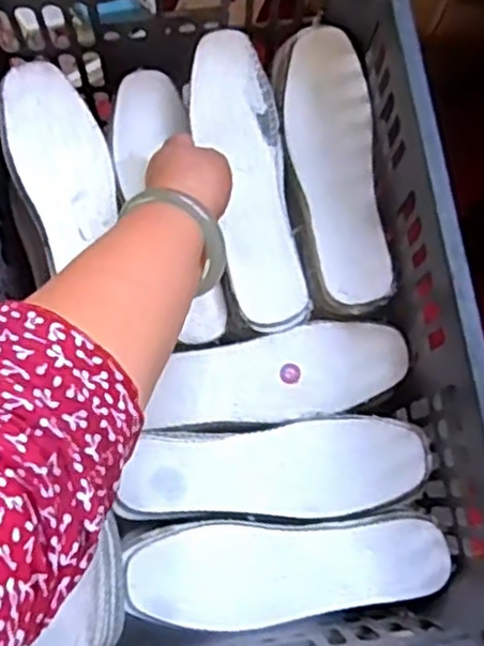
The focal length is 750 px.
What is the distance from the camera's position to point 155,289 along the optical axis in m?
0.413

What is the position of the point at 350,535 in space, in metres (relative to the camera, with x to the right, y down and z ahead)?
(0.077, 0.151, 0.536)

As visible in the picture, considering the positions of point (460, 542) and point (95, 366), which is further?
point (460, 542)

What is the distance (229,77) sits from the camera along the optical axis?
59.5 cm

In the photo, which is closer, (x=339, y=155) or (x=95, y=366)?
(x=95, y=366)

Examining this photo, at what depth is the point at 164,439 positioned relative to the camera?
0.549 m

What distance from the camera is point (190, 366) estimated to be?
561 millimetres

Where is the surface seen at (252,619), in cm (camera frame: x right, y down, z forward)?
(0.7, 20.5, 51.9)

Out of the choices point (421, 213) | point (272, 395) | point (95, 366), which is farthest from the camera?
point (272, 395)

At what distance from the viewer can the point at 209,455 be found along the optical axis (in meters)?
0.547

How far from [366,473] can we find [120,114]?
1.140 feet

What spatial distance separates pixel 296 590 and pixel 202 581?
0.065 metres

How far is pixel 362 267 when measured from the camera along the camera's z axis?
1.876 ft

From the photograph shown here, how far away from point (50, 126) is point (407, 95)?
0.275 metres

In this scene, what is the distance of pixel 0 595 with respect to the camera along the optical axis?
22.9 centimetres

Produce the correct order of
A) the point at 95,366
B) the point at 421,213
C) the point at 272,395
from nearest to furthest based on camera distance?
the point at 95,366 → the point at 421,213 → the point at 272,395

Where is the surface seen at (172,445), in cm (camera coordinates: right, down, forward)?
(-5.0, 9.0, 54.8)

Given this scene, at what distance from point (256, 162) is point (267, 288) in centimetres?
10.4

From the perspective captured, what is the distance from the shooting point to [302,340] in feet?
1.874

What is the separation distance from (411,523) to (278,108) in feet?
1.108

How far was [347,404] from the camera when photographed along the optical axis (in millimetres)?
566

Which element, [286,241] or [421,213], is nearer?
[421,213]

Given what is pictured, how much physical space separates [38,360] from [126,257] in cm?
10.8
